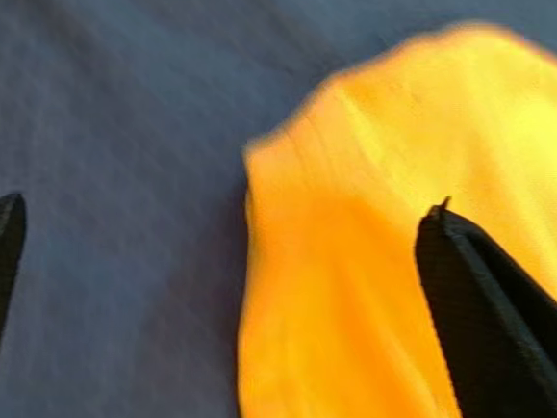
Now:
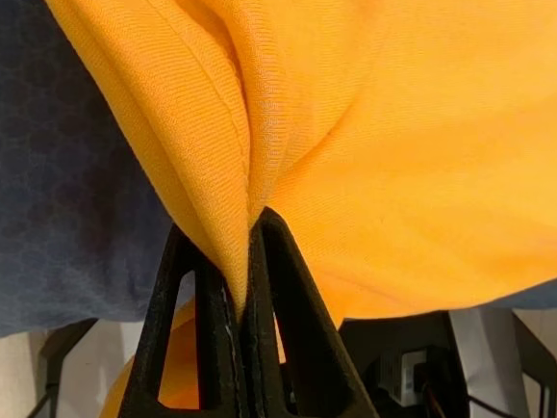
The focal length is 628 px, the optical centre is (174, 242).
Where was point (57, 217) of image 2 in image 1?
out of view
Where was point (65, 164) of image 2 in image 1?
out of view
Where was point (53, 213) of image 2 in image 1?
out of view
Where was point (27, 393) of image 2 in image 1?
out of view
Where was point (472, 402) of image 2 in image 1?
out of view
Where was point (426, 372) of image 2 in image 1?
out of view
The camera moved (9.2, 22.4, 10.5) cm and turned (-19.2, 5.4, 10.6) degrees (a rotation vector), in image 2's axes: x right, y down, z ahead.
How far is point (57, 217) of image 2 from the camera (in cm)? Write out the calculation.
Same point in image 1: out of view, so can't triangulate
Depth ≈ 16.1 cm
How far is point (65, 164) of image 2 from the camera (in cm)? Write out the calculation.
Same point in image 1: out of view, so can't triangulate
Depth ≈ 15.3 cm
